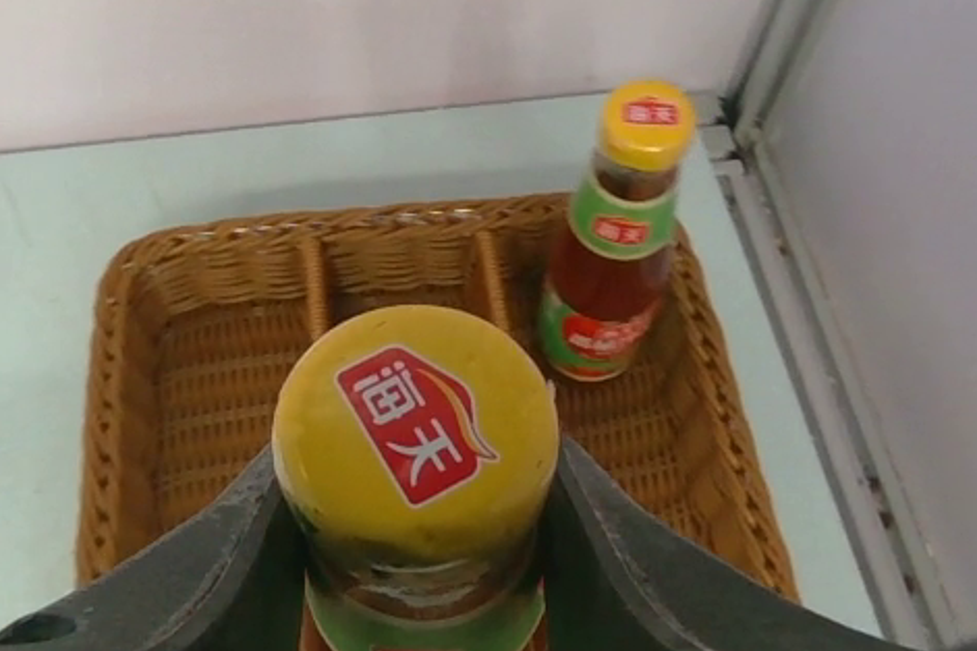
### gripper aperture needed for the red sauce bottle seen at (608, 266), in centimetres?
4 cm.

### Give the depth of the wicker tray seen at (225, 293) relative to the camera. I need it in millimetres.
479 mm.

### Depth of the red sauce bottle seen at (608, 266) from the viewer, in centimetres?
36 cm.

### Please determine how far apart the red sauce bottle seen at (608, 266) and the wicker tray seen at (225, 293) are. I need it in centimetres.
22 cm.

